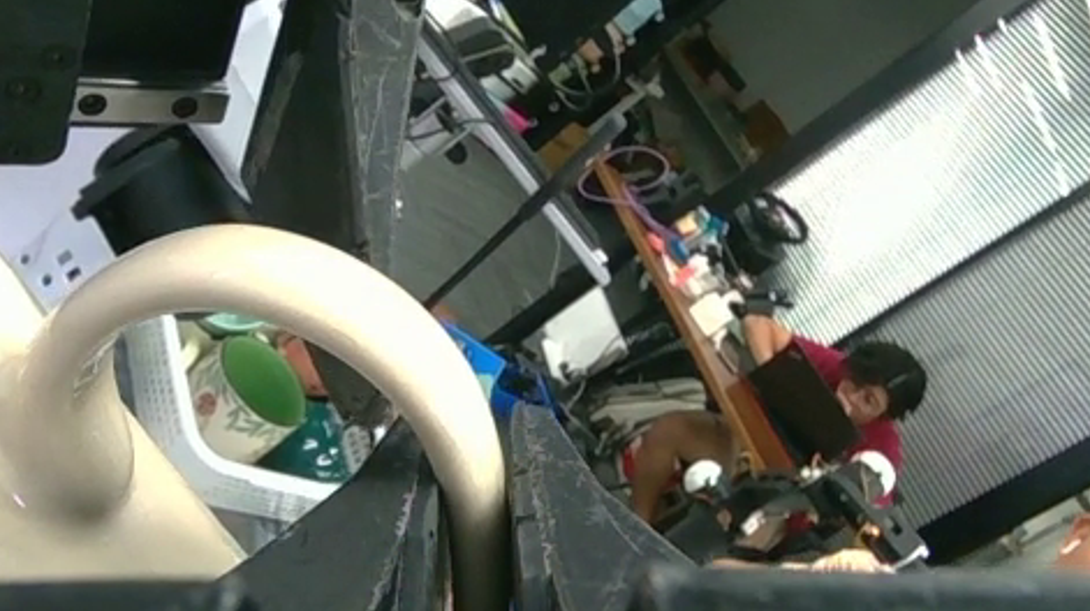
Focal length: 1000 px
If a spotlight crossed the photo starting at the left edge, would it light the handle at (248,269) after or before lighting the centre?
Before
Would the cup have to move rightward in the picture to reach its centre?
Yes
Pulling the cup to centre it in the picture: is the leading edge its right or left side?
Right
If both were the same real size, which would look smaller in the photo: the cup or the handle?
The cup
